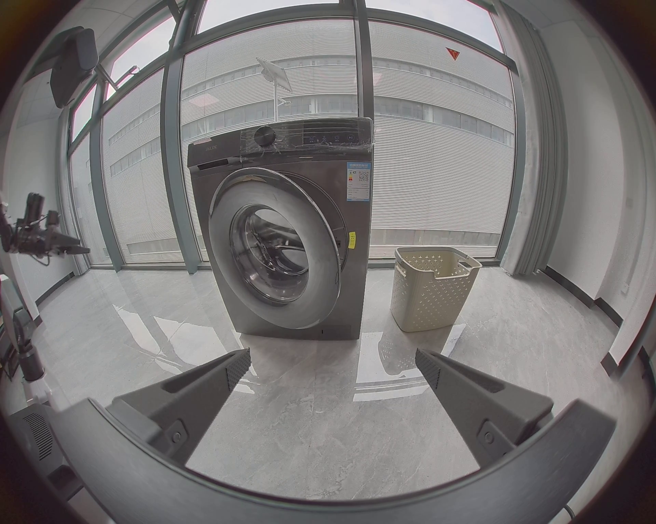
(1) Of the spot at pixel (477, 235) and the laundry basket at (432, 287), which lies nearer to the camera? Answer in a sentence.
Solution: Of the spot at pixel (477, 235) and the laundry basket at (432, 287), the shallower in depth is the laundry basket at (432, 287).
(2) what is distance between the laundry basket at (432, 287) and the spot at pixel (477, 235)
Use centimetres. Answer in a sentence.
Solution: The estimated distance from the spot at pixel (477, 235) to the laundry basket at (432, 287) is 122.5 cm.
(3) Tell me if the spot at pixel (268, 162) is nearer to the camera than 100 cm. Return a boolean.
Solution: True
